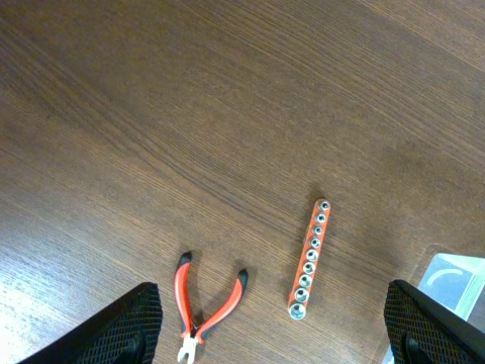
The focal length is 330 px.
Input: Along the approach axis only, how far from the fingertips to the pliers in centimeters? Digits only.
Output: 15.5
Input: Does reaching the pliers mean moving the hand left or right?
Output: left
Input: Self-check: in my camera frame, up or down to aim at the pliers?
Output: down
